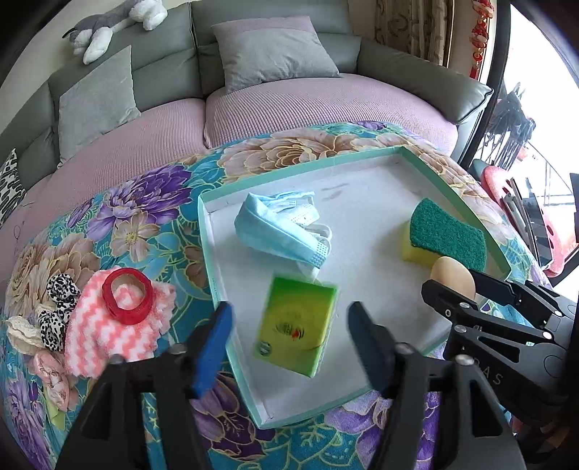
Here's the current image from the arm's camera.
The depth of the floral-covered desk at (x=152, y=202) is 27 cm.
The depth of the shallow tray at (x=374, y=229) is 23 cm.
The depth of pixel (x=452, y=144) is 57 cm.
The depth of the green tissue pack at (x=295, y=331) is 11 cm.
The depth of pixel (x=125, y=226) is 25 cm.
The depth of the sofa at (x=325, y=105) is 44 cm.
